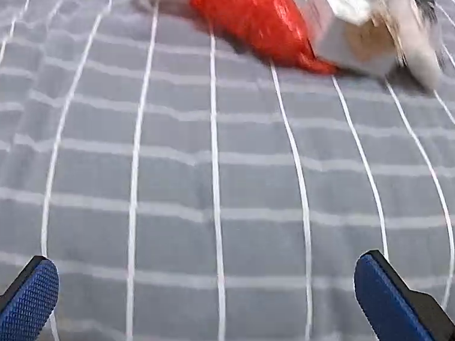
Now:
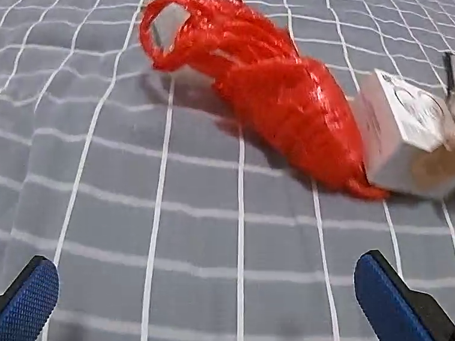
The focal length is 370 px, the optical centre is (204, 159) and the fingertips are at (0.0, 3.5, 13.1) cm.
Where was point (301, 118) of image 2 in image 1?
[256, 9]
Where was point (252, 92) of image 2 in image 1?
out of view
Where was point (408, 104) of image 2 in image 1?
[343, 0]
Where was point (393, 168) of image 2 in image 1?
[332, 41]
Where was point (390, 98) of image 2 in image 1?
out of view
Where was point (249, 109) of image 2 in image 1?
[216, 8]
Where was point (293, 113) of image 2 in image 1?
[250, 5]
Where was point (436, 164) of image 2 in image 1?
[368, 37]
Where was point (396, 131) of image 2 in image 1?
[329, 11]
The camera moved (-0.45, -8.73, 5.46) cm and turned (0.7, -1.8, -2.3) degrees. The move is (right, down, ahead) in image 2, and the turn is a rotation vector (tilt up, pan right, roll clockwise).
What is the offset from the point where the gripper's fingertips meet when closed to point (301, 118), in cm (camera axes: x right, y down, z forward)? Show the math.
Same point in image 1: (256, 9)
Lens distortion: too large to triangulate
Depth by eye ≈ 21.3 cm
Right of the camera = (x − centre x) × depth / focal length = (301 − 204) × 21.3 / 370 = 5.6 cm
Down from the camera = (y − centre y) × depth / focal length = (118 − 159) × 21.3 / 370 = -2.4 cm
From the fingertips = (right, down, depth) − fingertips = (5.6, -2.4, 21.3) − (0.0, 3.5, 13.1) = (5.6, -5.9, 8.2) cm
Is that point where the fingertips would close? no
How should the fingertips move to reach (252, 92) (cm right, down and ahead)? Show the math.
Same point in image 1: out of view, so can't triangulate
Depth by eye ≈ 22.2 cm
Right of the camera = (x − centre x) × depth / focal length = (252 − 204) × 22.2 / 370 = 2.9 cm
Down from the camera = (y − centre y) × depth / focal length = (92 − 159) × 22.2 / 370 = -4.0 cm
From the fingertips = (right, down, depth) − fingertips = (2.9, -4.0, 22.2) − (0.0, 3.5, 13.1) = (2.9, -7.5, 9.1) cm
Is that point where the fingertips would close? no
